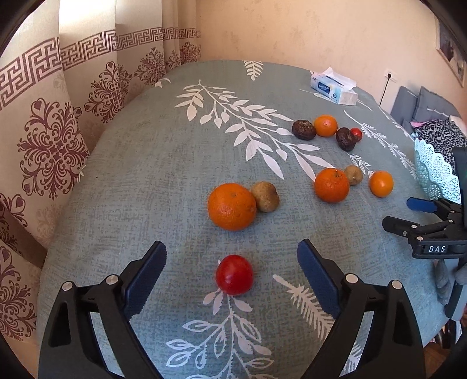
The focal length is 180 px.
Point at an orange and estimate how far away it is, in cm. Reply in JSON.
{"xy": [231, 203], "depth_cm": 13.3}
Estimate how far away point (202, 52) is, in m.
0.887
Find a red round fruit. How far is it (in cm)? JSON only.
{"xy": [234, 273], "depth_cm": 10.7}
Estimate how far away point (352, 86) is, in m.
0.345
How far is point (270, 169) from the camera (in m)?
0.206
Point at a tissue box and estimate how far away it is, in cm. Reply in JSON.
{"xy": [321, 83], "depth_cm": 39.0}
